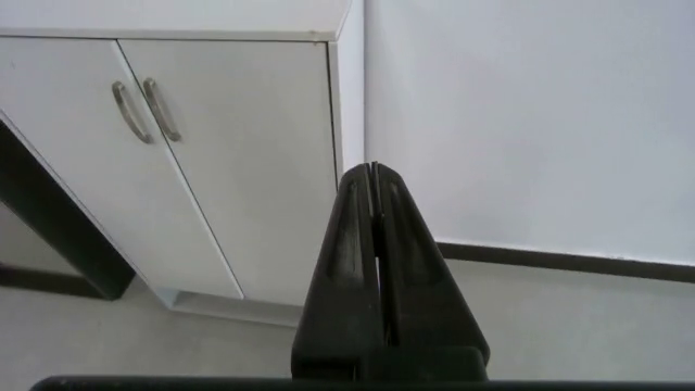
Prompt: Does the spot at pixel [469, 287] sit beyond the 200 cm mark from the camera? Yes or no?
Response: no

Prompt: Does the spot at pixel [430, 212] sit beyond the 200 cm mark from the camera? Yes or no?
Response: no

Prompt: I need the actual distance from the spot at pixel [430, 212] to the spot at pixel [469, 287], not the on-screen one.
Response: 238 mm

